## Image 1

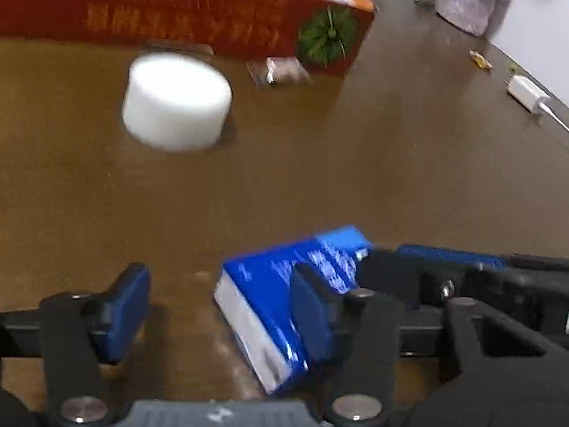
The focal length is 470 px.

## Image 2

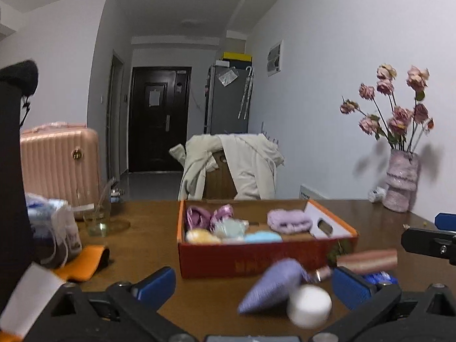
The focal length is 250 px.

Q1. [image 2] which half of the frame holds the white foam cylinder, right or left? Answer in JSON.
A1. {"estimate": "right"}

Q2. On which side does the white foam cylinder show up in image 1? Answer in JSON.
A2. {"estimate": "left"}

